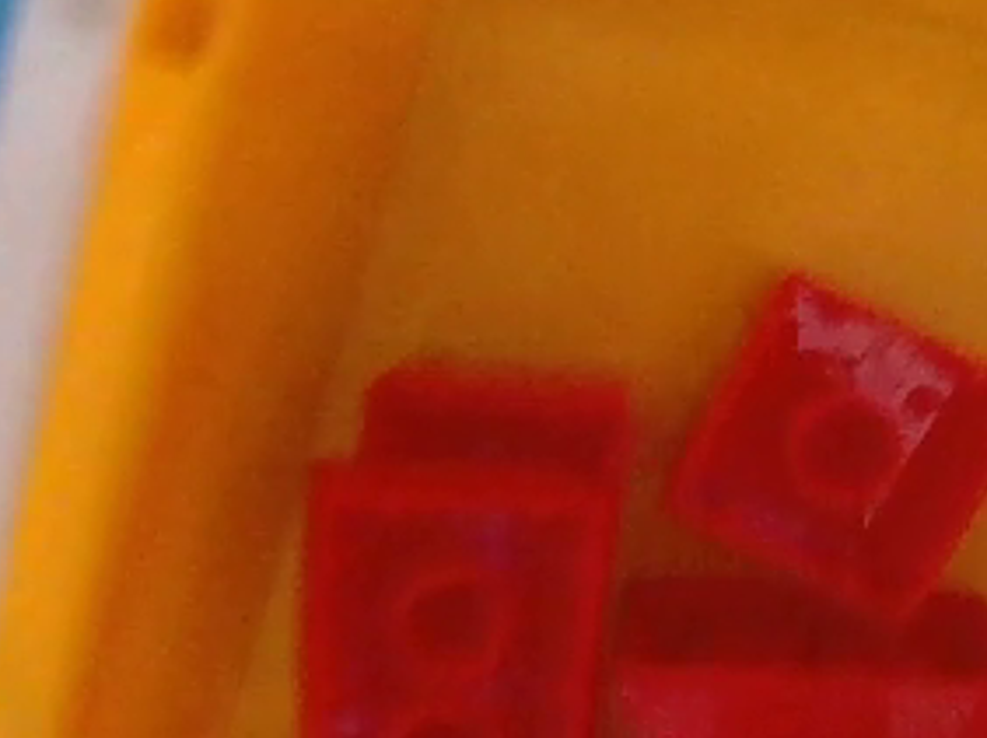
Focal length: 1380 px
teleop here, will the red lego at pixel (852, 442) fit between the pads at 1 cm open? (Y/N) -> N.
How far is the red lego at pixel (852, 442) from where the picture was taken? A rough figure will do. -> 16 cm.
